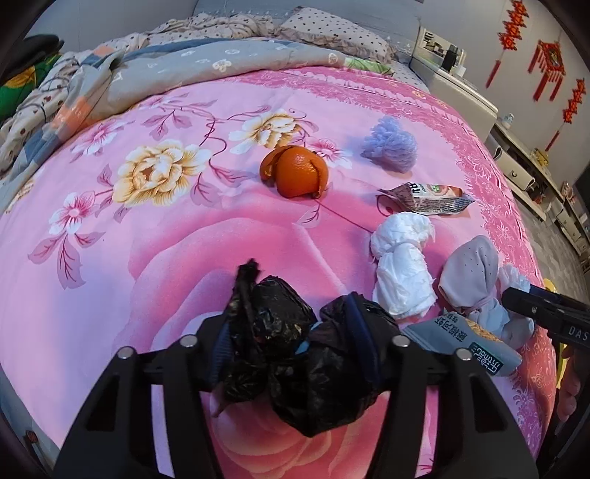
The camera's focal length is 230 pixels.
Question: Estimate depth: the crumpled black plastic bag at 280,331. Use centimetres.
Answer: about 9.1 centimetres

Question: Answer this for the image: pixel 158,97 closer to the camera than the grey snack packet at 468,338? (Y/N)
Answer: N

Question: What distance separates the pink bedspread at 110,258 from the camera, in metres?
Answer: about 0.126 metres

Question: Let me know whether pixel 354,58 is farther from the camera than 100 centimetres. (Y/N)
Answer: N

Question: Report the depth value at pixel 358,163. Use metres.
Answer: about 0.249 metres

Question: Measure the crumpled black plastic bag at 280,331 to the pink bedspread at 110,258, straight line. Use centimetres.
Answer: about 13.8 centimetres

